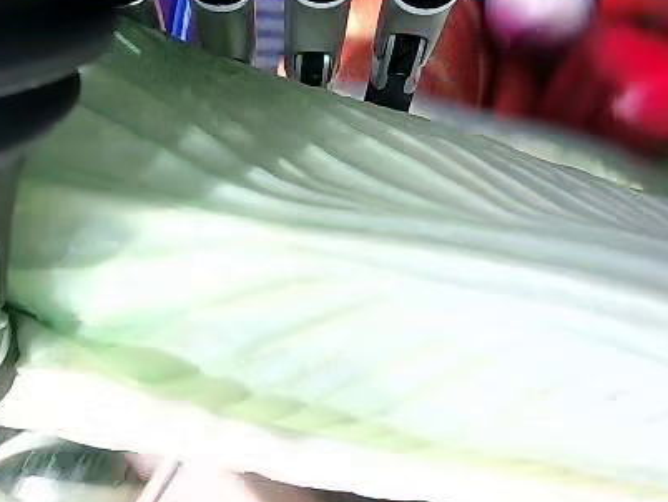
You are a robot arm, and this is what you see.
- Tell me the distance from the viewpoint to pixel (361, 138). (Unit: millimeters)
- 112 millimeters
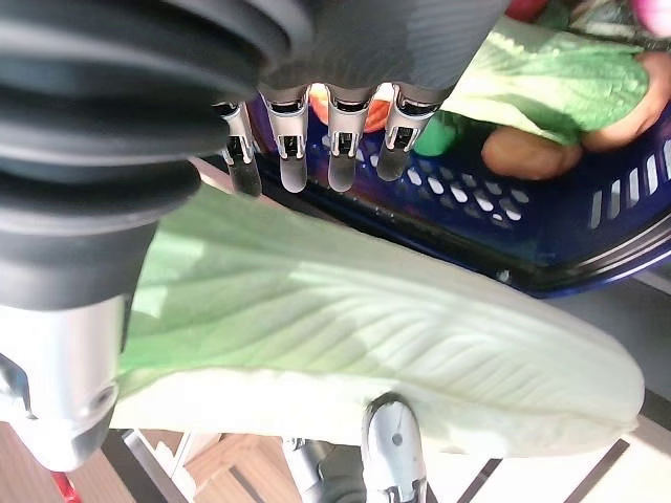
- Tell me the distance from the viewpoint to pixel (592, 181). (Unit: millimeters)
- 335 millimeters
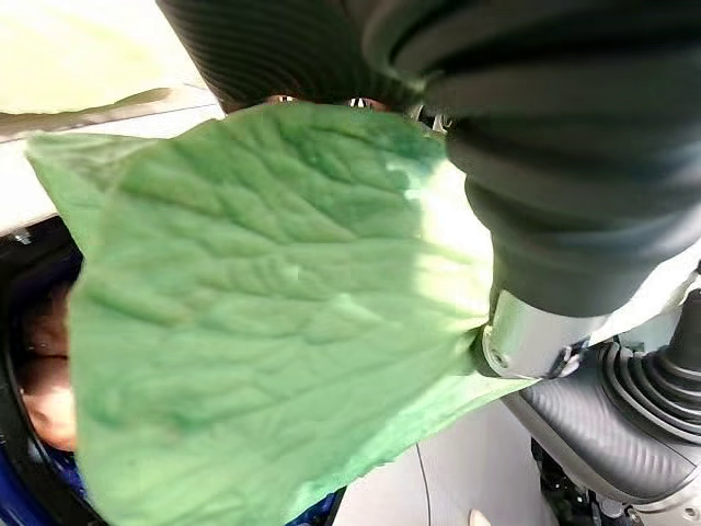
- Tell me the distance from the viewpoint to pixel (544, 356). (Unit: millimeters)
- 100 millimeters
